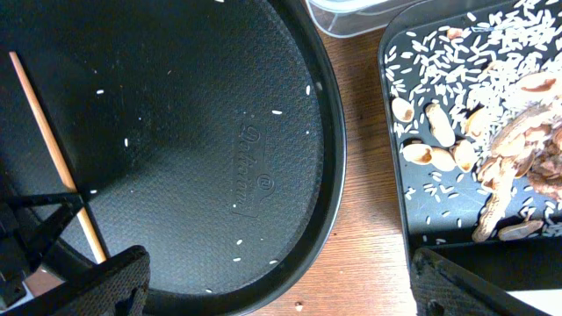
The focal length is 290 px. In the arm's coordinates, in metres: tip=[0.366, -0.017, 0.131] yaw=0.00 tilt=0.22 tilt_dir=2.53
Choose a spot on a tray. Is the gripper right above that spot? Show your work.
Tray: pixel (472, 255)
Where the gripper would land: (311, 152)
Error right in the picture ≈ 0.125 m
Error up in the picture ≈ -0.072 m
Picture right, in the arm's axes = (cos(yaw), sin(yaw)) = (cos(0.00), sin(0.00)) = (1.000, 0.000)
Picture up, in the arm's axes = (-sin(yaw), cos(yaw)) = (0.000, 1.000)
Move = error right * picture right + error up * picture up = 0.125 * (1.000, 0.000) + (-0.072) * (0.000, 1.000) = (0.125, -0.072) m
New position = tip + move = (0.366, -0.017) + (0.125, -0.072) = (0.491, -0.089) m
Length of the move = sqrt(0.125^2 + (-0.072)^2) = 0.144 m
Lined up (within 0.02 m)? 0.144 >= 0.02, so no
